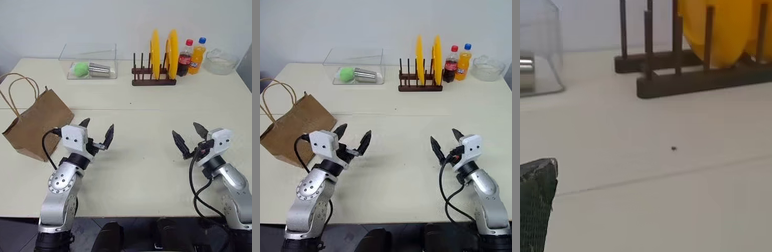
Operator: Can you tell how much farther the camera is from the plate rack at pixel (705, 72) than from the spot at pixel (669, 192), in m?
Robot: ~0.186 m
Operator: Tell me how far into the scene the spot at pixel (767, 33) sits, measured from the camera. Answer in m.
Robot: ~0.474 m
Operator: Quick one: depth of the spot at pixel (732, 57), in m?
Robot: ~0.455 m
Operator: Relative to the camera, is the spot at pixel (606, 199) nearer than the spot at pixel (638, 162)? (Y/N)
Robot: Y
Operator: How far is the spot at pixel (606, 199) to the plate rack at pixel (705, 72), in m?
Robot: ~0.243 m
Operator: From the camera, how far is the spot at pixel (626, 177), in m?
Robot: ~0.300 m
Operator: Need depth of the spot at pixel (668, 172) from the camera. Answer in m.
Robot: ~0.307 m
